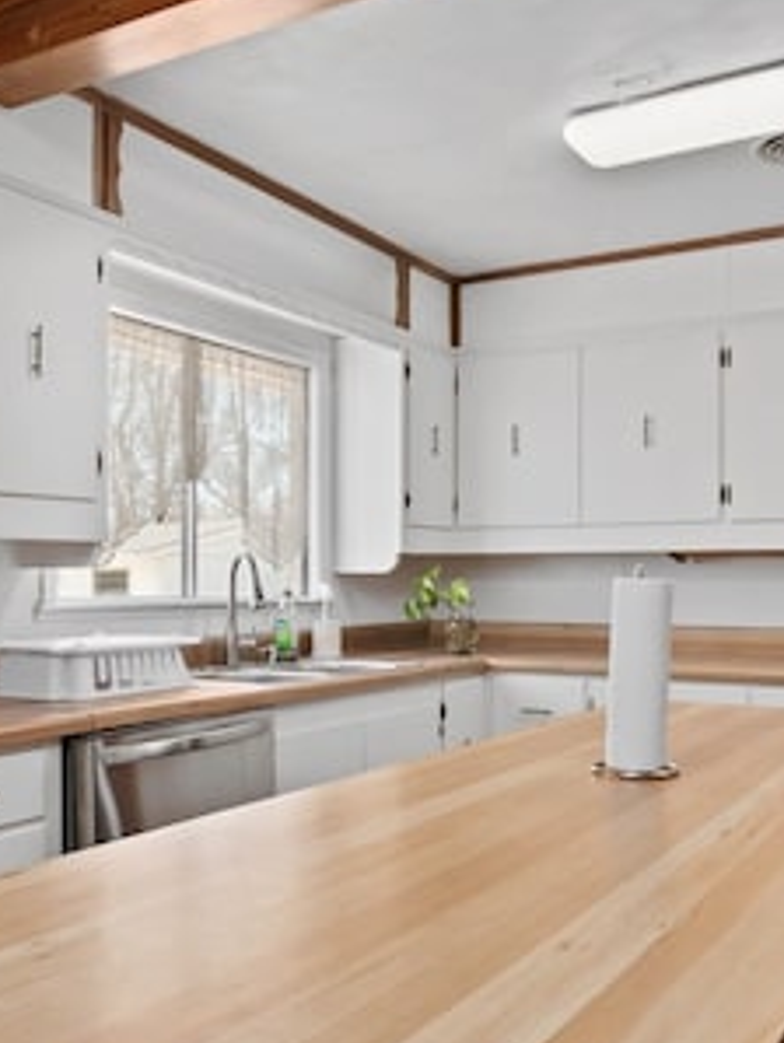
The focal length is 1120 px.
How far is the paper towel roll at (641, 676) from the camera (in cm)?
157.5
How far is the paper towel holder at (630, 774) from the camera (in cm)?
157.1
